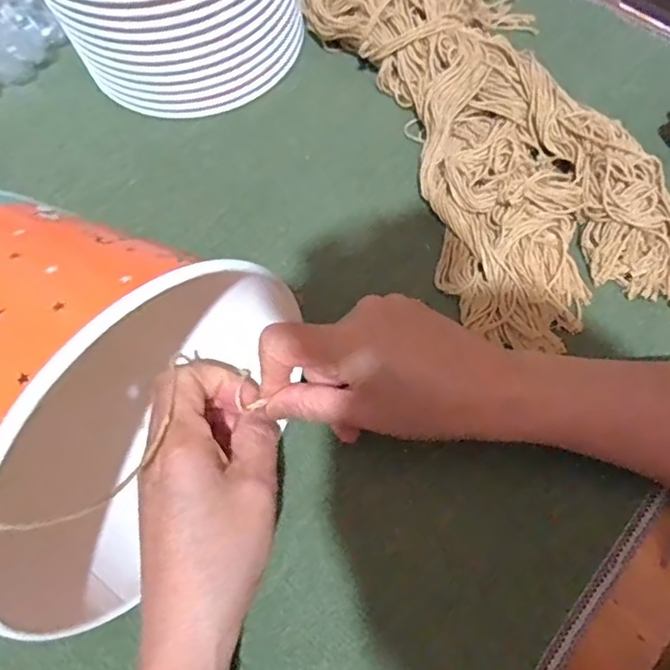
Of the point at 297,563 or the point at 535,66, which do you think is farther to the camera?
the point at 535,66

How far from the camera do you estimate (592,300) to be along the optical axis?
1.085ft

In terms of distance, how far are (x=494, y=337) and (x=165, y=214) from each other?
9.13 inches

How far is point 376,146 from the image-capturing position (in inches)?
16.12

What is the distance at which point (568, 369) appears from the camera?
0.273 m

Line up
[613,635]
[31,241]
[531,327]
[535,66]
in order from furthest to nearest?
[535,66] > [531,327] > [613,635] > [31,241]

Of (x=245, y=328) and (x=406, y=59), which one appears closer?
(x=245, y=328)

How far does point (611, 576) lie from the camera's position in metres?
0.274

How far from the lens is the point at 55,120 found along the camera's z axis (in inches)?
18.03

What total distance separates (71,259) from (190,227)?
18.0cm

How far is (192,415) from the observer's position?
0.892 ft

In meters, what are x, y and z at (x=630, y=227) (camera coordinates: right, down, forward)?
(0.181, -0.065, 0.329)

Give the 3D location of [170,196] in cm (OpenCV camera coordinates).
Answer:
(-10.9, -9.3, 40.9)

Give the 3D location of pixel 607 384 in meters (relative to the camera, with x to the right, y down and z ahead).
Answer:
(0.131, 0.024, 0.258)

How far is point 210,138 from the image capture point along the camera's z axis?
431 millimetres

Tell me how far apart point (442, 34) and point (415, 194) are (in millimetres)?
113

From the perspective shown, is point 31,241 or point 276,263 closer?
point 31,241

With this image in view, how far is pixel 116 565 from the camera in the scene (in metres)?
0.280

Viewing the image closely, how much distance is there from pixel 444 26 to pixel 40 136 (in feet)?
0.988

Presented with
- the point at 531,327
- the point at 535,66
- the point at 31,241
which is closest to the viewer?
the point at 31,241

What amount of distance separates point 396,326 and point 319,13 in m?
0.269

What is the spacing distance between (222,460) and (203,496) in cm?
2.5

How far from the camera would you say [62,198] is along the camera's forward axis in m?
0.426
